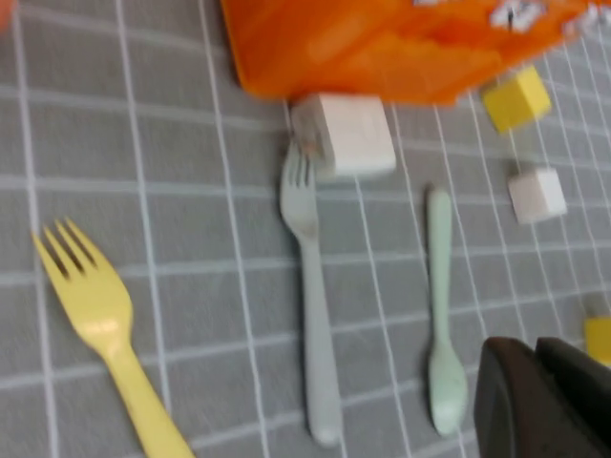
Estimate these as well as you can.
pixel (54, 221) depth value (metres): 0.267
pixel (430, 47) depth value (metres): 0.339
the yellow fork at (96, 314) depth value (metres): 0.255
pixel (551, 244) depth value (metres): 0.518
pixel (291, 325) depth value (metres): 0.329
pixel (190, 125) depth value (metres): 0.327
